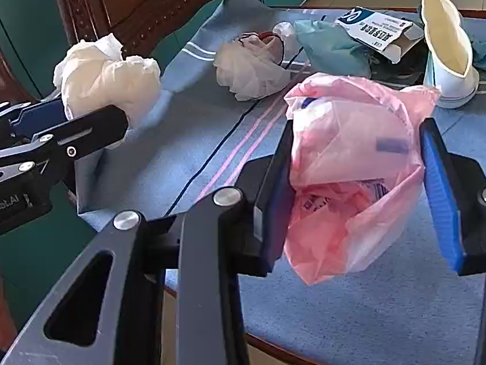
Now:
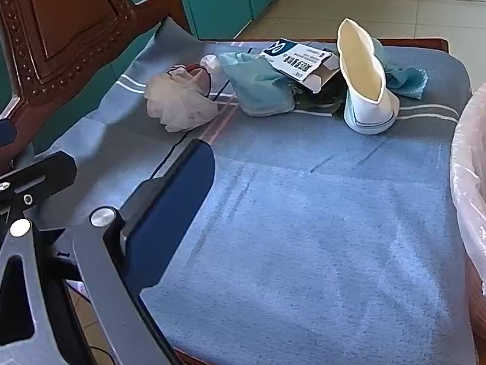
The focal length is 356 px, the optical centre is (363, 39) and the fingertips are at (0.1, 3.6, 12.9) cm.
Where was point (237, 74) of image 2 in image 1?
[312, 42]
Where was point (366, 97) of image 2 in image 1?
[452, 70]
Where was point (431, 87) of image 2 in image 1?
out of view
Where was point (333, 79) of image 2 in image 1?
[413, 49]
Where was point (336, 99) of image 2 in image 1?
[414, 70]
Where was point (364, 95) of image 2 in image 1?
[450, 68]
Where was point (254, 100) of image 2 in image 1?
[329, 69]
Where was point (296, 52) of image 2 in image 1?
[373, 20]
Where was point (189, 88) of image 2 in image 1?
[261, 56]
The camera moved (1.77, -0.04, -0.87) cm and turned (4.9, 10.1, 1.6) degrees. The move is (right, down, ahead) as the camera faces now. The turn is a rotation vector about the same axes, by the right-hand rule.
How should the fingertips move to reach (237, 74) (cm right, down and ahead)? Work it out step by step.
Match in image 1: (312, 42)
Lens distortion: too large to triangulate
Estimated depth ≈ 33.0 cm
Right of the camera ≈ -12.3 cm
Down from the camera ≈ 3.3 cm
From the fingertips = (right, down, depth) - fingertips = (-12.3, 3.3, 33.0) - (0.1, 3.6, 12.9) = (-12.4, -0.3, 20.1) cm
Is that point where the fingertips would close? no
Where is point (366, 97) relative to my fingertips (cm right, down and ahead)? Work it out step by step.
Match in image 1: (452, 70)
Lens distortion: too large to triangulate
Estimated depth ≈ 25.5 cm
Right of the camera = (x - centre x) × depth / focal length = (366 - 363) × 25.5 / 356 = 0.2 cm
Down from the camera = (y - centre y) × depth / focal length = (97 - 39) × 25.5 / 356 = 4.2 cm
From the fingertips = (right, down, depth) - fingertips = (0.2, 4.2, 25.5) - (0.1, 3.6, 12.9) = (0.1, 0.6, 12.6) cm
Is that point where the fingertips would close? no
